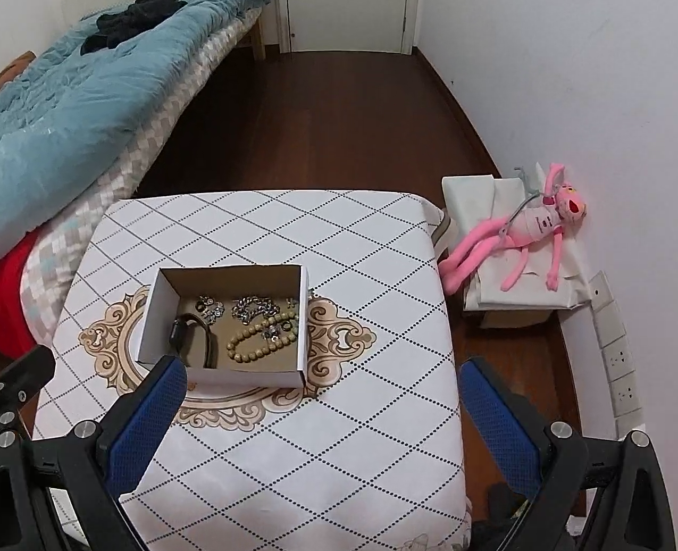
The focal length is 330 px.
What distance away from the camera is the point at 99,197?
507mm

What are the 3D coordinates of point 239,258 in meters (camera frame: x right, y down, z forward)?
(-0.140, -0.023, 0.446)

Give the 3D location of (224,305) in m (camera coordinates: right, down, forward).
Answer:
(-0.147, 0.039, 0.404)

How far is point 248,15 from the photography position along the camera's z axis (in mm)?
1233

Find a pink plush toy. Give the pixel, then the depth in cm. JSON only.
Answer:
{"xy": [527, 234], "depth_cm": 75.8}

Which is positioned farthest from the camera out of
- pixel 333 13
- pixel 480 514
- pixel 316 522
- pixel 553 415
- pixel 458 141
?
pixel 333 13

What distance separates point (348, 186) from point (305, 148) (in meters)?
0.289

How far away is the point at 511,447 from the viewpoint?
0.073 m

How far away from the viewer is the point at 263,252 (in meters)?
0.452

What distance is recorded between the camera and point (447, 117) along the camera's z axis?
4.885 feet

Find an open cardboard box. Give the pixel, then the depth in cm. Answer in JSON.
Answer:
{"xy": [154, 316], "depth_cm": 33.3}

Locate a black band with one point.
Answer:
(197,337)

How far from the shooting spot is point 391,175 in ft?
4.013

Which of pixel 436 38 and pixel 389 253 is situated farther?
pixel 436 38

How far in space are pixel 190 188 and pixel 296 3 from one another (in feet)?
5.026

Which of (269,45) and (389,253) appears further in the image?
(269,45)

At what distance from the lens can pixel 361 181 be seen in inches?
47.23

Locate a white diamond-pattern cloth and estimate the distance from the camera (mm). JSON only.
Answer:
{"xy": [324, 461], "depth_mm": 312}

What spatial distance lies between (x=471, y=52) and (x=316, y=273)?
4.517 ft

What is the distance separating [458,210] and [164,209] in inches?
28.25

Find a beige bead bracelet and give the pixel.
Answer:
(255, 339)

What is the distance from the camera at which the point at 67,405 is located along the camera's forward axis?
1.010 ft
